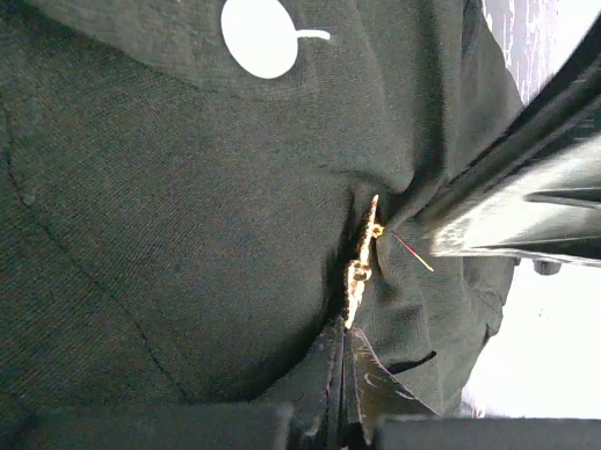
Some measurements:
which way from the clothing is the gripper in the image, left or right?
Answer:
right
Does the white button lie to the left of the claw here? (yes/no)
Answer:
yes
